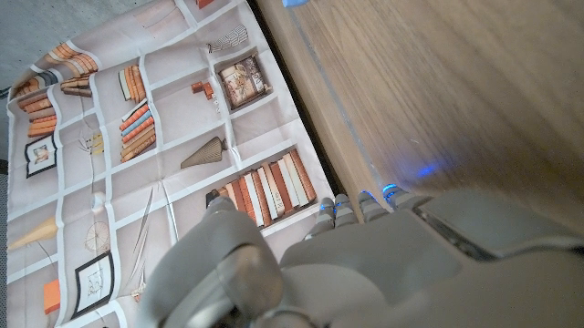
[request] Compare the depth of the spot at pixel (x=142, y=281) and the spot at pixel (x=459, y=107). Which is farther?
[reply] Probably the spot at pixel (x=142, y=281).
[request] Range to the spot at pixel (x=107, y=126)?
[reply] Estimated at 0.602 m.
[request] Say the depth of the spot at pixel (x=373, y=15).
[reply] It's 0.150 m away.
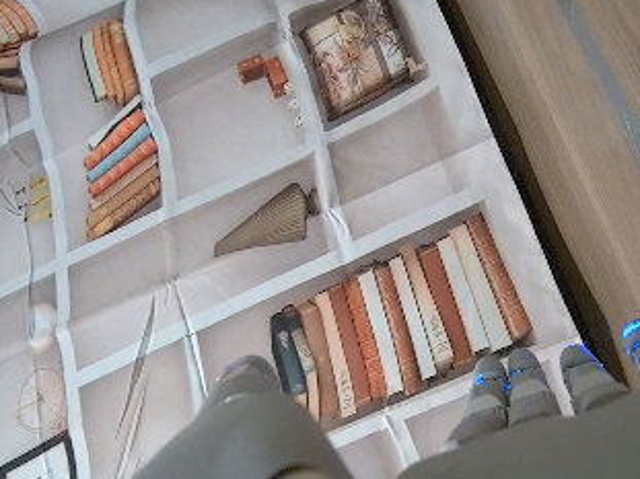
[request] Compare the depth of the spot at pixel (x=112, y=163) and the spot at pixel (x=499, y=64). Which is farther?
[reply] Probably the spot at pixel (x=112, y=163).
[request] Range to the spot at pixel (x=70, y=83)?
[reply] Estimated at 0.744 m.
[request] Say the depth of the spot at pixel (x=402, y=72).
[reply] It's 0.561 m away.
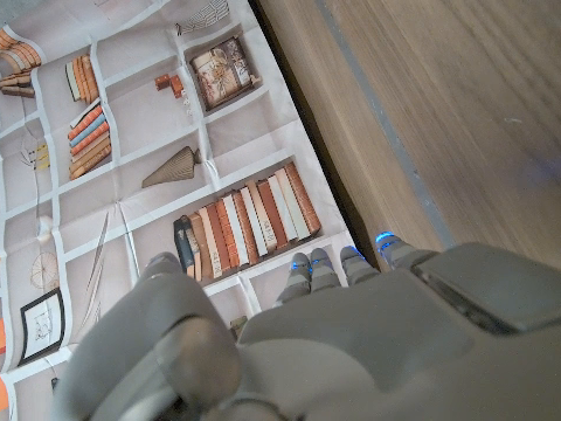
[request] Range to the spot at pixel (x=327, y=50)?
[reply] Estimated at 0.332 m.
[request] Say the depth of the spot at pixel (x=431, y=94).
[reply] It's 0.186 m away.
